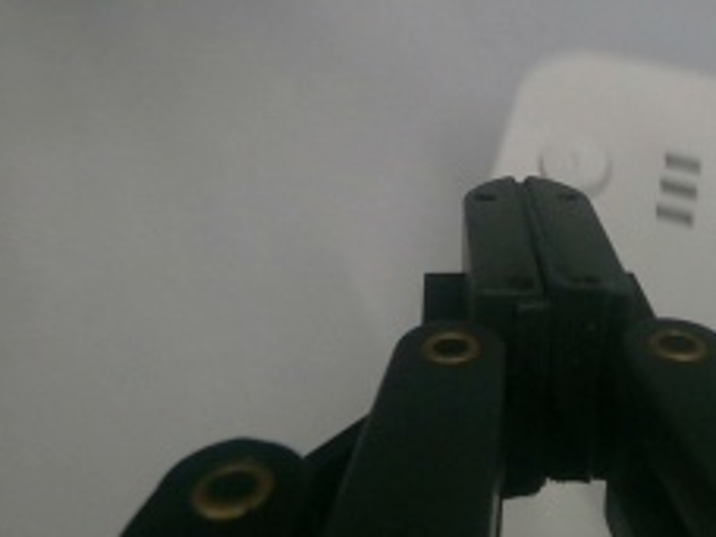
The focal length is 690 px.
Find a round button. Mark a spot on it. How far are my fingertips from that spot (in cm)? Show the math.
Where the fingertips would meet: pixel (498, 231), depth: about 11.2 cm
Round button: pixel (573, 158), depth: about 14.7 cm
Forward = object depth - fingertip depth = 14.7 - 11.2 = 3.5 cm
Right of the fingertips: about 1.9 cm
Down from the fingertips: about -1.4 cm
Distance = sqrt(forward^2 + right^2 + down^2) = sqrt(3.5^2 + 1.9^2 + (-1.4)^2) = 4.2 cm
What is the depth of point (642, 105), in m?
0.155
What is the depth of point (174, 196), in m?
0.183
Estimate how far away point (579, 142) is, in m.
0.149
